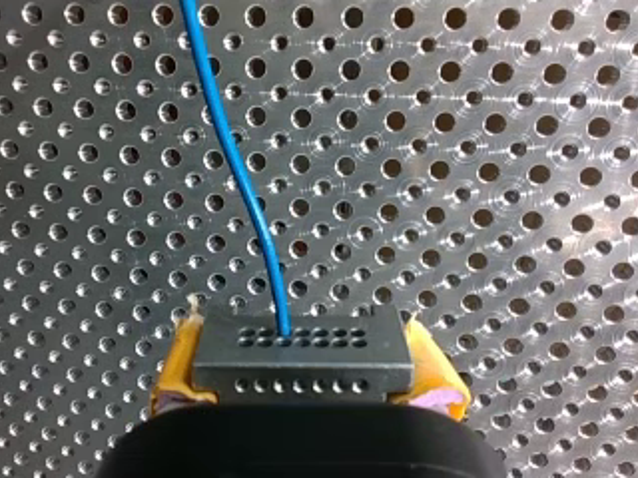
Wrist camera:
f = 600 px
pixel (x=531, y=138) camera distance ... 0.25 meters
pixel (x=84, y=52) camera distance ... 0.26 meters
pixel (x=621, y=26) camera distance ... 0.24 meters
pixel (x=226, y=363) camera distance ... 0.10 meters
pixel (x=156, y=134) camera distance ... 0.27 meters
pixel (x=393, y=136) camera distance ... 0.26 meters
